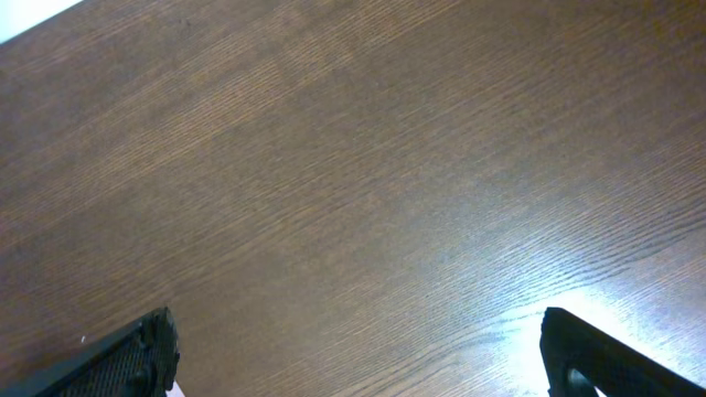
Input: Please compute the straight-line distance between the spot at x=334, y=293 and the spot at x=426, y=196. (in inches) Answer in JSON.
Output: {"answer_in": 4.5}
Input: Distance from camera to the spot at x=426, y=196: does it exceed 6.5 in? Answer in JSON.
Output: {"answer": true}
Input: What distance is there between the spot at x=332, y=244 and the spot at x=597, y=190? (in inches) Answer in JSON.
Output: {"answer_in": 9.2}
Input: What's the spatial distance between the spot at x=375, y=21 and the spot at x=264, y=331? (in inches) Answer in JSON.
Output: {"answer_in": 11.0}
Input: Find out if the spot at x=375, y=21 is farther than 7 in from the camera
Answer in JSON.
Output: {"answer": true}
Input: How far away does the spot at x=264, y=331 sit from the point where this was shot? (in inches) Answer in JSON.
Output: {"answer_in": 12.1}
